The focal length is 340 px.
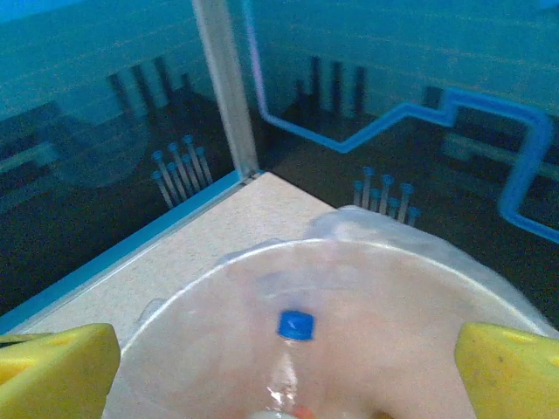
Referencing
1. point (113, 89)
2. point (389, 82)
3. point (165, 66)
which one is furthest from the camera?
point (165, 66)

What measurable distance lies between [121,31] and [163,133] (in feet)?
0.627

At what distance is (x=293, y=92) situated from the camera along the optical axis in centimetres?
61.3

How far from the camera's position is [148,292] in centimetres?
60.1

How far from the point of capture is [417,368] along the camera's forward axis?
29.5cm

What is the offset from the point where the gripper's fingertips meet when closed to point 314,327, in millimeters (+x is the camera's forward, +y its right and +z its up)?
(196, 27, -62)

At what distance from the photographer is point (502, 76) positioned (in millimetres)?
359

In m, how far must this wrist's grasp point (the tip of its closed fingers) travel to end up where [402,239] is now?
0.161

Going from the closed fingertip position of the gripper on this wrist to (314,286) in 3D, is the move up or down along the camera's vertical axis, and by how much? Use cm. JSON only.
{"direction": "down", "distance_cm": 2.4}

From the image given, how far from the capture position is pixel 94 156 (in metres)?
0.605

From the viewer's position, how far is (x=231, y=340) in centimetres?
26.9

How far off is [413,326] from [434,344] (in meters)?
0.019

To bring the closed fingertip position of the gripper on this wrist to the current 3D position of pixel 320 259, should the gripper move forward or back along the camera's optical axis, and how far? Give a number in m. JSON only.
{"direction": "forward", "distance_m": 0.162}

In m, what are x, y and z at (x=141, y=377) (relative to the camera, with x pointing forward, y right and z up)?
(0.213, -0.088, -0.103)

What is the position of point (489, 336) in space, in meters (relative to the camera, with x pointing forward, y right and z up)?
(0.080, 0.049, -0.029)

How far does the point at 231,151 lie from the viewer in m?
0.821

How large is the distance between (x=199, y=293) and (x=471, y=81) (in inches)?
14.66

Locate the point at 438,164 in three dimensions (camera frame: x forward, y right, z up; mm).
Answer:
(473, 220, 67)

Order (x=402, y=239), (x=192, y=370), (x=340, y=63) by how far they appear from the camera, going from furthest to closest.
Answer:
(x=340, y=63), (x=192, y=370), (x=402, y=239)

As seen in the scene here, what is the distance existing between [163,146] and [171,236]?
7.23 inches

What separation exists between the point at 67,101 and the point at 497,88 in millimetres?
602

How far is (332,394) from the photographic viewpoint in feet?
1.276

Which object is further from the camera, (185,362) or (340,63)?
(340,63)

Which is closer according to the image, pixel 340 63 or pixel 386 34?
pixel 386 34

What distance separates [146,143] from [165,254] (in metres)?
0.219

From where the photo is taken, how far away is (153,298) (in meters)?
0.592

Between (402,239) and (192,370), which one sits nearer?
(402,239)
